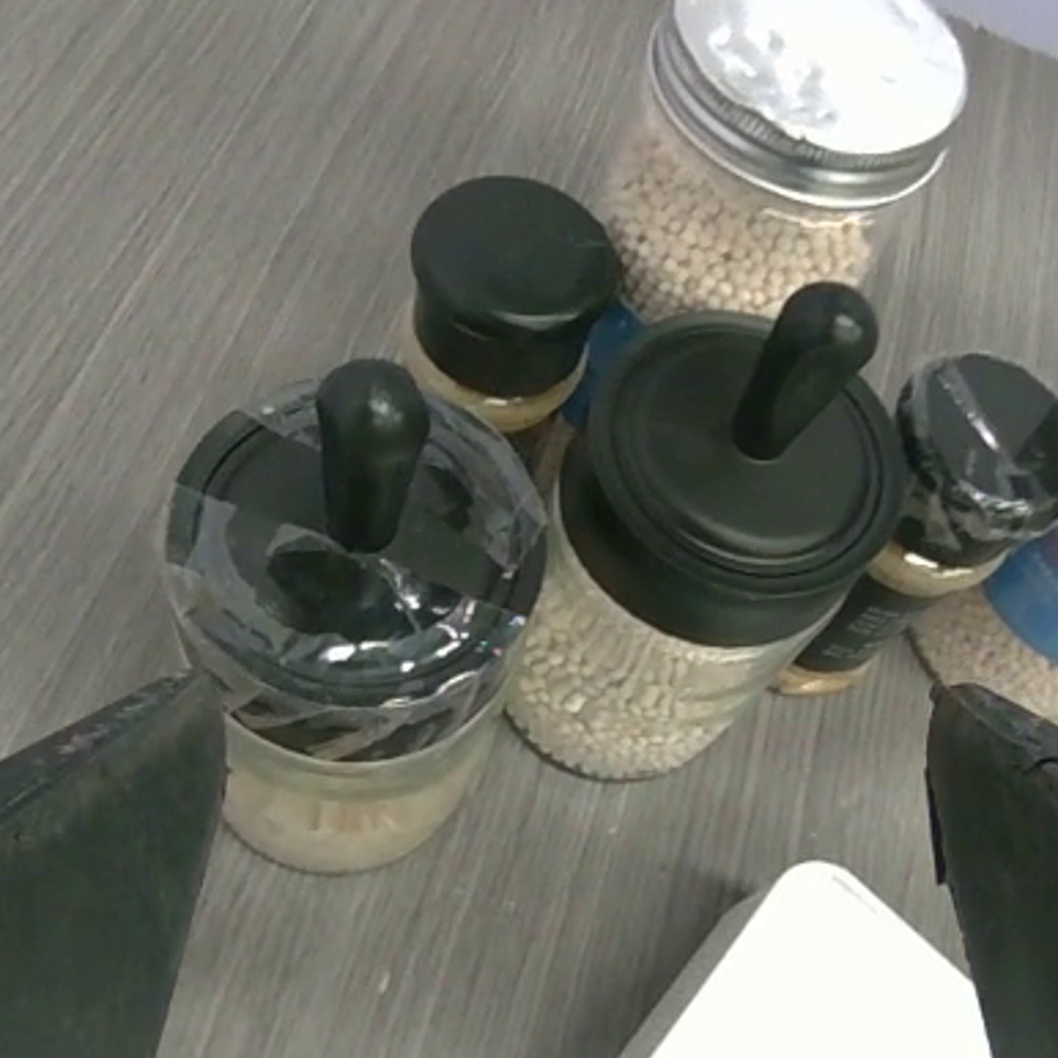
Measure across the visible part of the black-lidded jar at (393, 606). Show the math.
Real size ≈ 5.7 cm
Opposite edges: (190, 656), (545, 570)
Size in pixels = sqrt((545 - 190)^2 + (656 - 570)^2) = 365 px
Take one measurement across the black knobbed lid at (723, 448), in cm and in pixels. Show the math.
Real size ≈ 6.4 cm
Opposite edges: (697, 315), (763, 642)
Size in pixels = sqrt((763 - 697)^2 + (642 - 315)^2) = 334 px
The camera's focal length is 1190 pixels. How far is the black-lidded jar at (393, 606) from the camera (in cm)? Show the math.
Depth = focal length * real size / size in pixels = 1190 * 5.7 / 365 = 18.6 cm
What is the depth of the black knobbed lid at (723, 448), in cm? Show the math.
Depth = focal length * real size / size in pixels = 1190 * 6.4 / 334 = 22.8 cm
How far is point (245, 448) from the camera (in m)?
0.195
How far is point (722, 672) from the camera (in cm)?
23.6
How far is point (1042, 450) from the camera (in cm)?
23.7
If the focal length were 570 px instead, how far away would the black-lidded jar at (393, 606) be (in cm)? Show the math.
Depth = focal length * real size / size in pixels = 570 * 5.7 / 365 = 8.9 cm
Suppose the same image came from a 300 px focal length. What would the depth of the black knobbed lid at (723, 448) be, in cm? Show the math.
Depth = focal length * real size / size in pixels = 300 * 6.4 / 334 = 5.7 cm
